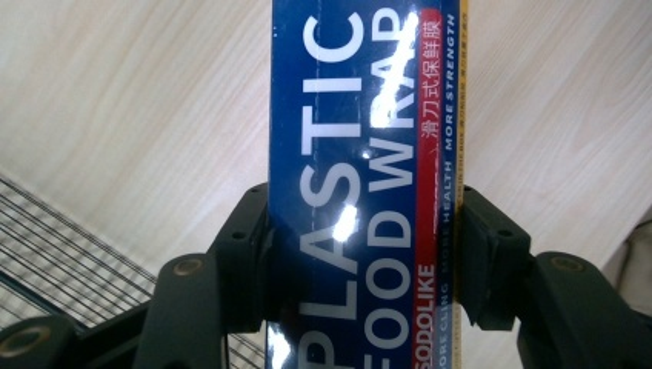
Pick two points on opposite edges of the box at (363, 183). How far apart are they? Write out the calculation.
Real size ≈ 4.6 cm
Edges: (269, 182), (460, 186)
Size in the image = √((460 - 269)² + (186 - 182)²) = 191 px
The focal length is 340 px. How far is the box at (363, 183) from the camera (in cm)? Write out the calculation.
Depth = focal length × real size / size in the image = 340 × 4.6 / 191 = 8.2 cm
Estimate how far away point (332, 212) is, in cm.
7.9
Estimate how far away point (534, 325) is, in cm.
6.6
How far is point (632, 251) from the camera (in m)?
0.302
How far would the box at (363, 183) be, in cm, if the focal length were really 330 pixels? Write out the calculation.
Depth = focal length × real size / size in the image = 330 × 4.6 / 191 = 7.9 cm
